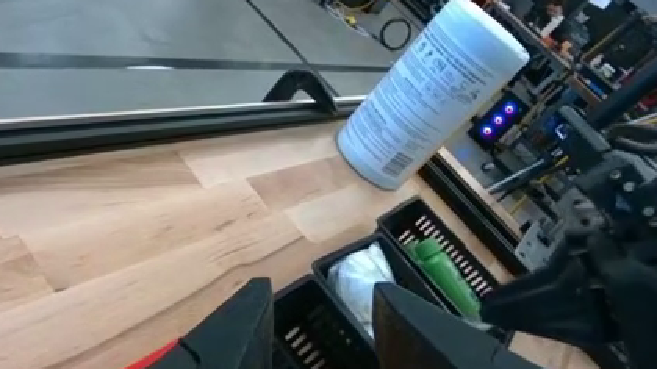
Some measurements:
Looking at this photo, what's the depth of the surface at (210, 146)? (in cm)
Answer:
47.1cm
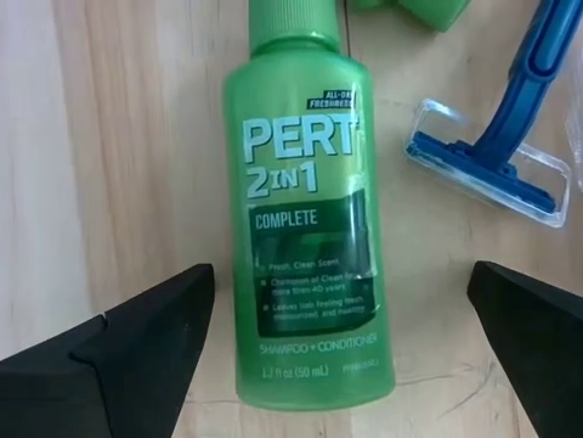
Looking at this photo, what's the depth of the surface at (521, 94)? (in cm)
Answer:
9.3cm
